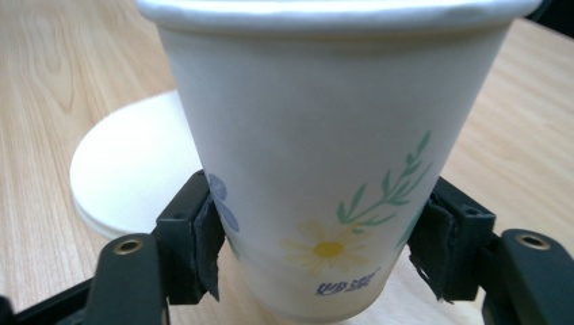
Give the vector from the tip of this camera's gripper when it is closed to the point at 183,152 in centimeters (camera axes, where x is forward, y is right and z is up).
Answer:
(5.2, -6.6, 1.2)

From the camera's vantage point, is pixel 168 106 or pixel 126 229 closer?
pixel 126 229

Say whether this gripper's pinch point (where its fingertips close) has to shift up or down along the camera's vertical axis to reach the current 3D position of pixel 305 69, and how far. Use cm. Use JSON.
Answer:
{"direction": "up", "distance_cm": 1.8}

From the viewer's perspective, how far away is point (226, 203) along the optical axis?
0.063 meters

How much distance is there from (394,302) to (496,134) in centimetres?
15.5

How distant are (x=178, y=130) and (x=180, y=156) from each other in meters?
0.021

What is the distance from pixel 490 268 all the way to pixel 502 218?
4.95 inches

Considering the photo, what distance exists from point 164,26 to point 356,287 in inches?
2.65

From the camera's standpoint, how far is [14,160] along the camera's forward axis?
163mm

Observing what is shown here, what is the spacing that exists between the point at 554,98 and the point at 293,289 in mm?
301

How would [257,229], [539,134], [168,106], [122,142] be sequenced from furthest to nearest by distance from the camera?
[539,134], [168,106], [122,142], [257,229]

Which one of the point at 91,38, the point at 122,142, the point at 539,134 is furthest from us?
the point at 91,38

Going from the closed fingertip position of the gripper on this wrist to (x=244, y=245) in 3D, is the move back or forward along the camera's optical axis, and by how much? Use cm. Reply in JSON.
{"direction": "back", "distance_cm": 4.3}

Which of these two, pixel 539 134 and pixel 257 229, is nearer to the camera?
pixel 257 229

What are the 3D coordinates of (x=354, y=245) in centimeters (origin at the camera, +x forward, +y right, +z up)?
(6.0, 1.4, -1.7)

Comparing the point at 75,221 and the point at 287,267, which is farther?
the point at 75,221

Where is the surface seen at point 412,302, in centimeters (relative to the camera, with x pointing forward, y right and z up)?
(13.2, 5.7, -6.3)

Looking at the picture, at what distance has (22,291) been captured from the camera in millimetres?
122

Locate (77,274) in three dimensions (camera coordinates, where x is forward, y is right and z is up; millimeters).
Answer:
(128, -91, -49)

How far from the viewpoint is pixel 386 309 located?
129 mm

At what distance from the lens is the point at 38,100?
0.196m

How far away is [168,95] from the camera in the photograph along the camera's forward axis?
193 mm

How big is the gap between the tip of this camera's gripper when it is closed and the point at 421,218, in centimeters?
4.3

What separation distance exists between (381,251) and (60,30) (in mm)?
318

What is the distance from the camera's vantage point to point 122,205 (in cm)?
14.1

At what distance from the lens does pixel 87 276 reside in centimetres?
12.7

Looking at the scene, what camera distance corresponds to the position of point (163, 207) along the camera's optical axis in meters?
0.141
